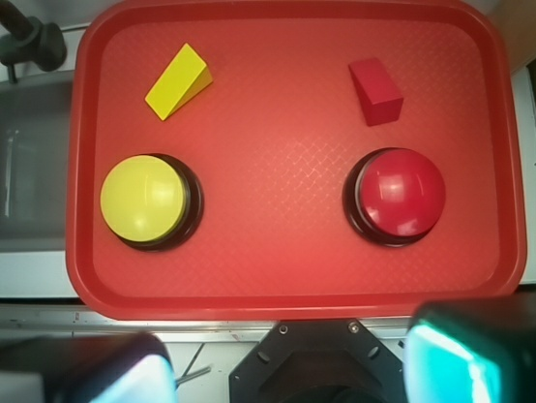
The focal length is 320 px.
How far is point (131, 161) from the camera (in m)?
0.264
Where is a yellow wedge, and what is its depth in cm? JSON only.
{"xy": [177, 81], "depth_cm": 28.4}
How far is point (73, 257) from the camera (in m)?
0.278
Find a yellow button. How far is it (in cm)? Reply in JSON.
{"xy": [146, 200], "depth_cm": 26.0}
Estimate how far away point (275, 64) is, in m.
0.303
